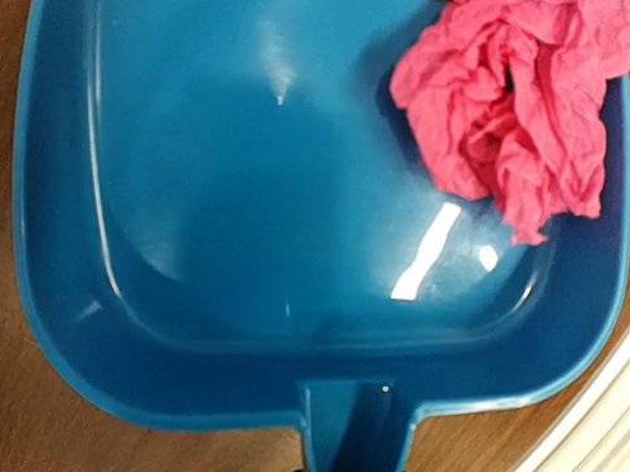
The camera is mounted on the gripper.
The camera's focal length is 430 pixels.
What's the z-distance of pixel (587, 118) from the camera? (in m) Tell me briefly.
0.070 meters or so.

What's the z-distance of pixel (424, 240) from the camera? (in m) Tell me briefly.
About 0.089 meters.

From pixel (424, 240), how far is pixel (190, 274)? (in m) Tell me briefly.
About 0.049 meters.

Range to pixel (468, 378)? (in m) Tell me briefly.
About 0.076 meters.

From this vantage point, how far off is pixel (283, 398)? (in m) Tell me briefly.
Pixel (283, 398) sits about 0.069 meters away.

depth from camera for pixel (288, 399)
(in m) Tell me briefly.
It's roughly 0.069 meters from the lens.

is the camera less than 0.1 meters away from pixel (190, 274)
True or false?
True

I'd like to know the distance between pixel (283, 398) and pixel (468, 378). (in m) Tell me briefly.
That's roughly 0.036 meters.

